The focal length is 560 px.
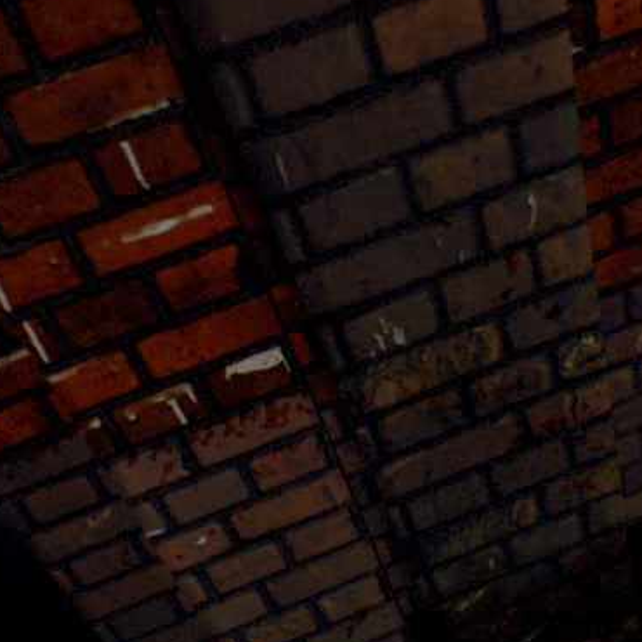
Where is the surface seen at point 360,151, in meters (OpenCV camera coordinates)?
(0.05, -0.22, 0.70)

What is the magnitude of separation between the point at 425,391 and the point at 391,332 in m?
0.12

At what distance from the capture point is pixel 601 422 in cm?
97

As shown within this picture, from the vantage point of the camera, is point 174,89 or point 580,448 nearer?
point 174,89

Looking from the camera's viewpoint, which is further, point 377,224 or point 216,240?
point 216,240

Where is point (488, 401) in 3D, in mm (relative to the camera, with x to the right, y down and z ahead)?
(275, 128, 911)

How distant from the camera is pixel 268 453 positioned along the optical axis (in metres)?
0.99

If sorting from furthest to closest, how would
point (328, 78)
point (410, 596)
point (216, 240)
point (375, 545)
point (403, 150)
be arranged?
point (410, 596) → point (375, 545) → point (216, 240) → point (403, 150) → point (328, 78)

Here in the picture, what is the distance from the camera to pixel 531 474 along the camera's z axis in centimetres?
100

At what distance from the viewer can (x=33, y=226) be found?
2.51 feet

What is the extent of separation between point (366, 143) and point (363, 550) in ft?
2.62

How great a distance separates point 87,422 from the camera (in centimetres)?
90

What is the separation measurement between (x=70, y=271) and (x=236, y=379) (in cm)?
30

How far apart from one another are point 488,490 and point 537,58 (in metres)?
0.71

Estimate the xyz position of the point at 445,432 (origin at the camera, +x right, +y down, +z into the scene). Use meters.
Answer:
(0.21, 0.18, 0.92)

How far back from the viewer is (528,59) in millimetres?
682

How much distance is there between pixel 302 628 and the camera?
1.18 meters

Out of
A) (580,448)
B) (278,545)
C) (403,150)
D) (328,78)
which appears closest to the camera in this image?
(328,78)

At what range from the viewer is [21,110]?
0.70 meters

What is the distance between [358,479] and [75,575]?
2.05 feet

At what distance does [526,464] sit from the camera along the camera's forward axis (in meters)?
0.98

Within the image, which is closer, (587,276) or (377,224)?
(377,224)

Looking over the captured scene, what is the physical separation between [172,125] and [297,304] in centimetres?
38
